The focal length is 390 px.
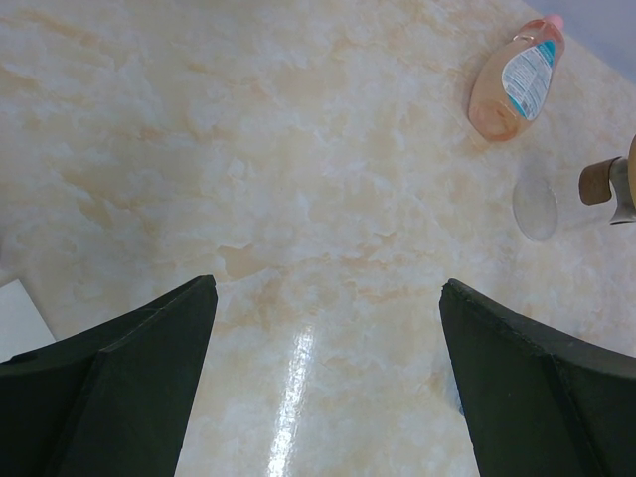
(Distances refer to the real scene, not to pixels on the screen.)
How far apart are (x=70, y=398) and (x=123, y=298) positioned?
9.41 inches

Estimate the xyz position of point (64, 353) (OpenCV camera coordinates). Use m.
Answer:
(-0.053, 0.023, 0.078)

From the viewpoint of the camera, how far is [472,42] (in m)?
0.482

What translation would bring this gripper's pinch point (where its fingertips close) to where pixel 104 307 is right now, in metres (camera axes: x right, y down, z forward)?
(-0.158, 0.030, 0.128)

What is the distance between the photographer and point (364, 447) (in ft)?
1.146

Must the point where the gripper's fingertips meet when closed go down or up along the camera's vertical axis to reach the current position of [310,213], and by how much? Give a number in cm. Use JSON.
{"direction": "up", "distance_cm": 4.3}

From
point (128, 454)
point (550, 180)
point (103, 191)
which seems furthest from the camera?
point (550, 180)

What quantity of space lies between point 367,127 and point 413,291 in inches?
6.83

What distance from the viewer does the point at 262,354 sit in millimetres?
322

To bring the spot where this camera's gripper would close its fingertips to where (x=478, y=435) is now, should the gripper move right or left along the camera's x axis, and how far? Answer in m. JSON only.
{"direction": "right", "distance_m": 0.044}

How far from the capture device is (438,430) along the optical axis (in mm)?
385

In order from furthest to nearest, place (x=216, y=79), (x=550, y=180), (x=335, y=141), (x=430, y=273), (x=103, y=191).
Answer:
1. (x=550, y=180)
2. (x=430, y=273)
3. (x=335, y=141)
4. (x=216, y=79)
5. (x=103, y=191)

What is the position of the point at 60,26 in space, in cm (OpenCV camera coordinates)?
(-19.7, -16.0, 28.8)

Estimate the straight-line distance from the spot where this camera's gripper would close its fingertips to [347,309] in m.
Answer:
0.217

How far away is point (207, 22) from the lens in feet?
1.109

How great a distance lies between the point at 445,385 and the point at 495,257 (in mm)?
158

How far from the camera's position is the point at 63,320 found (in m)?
0.266

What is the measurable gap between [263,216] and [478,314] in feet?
0.819

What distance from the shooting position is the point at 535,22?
0.484m

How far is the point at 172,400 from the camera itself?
110 millimetres

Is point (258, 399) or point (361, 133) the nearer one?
point (258, 399)

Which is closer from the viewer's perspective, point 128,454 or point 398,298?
point 128,454

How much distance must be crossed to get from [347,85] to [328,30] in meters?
0.060

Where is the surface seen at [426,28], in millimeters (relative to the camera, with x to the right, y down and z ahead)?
(121, -247, 451)

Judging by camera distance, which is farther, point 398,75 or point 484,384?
point 398,75

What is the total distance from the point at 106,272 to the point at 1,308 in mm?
64

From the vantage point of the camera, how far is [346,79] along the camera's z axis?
1.289ft
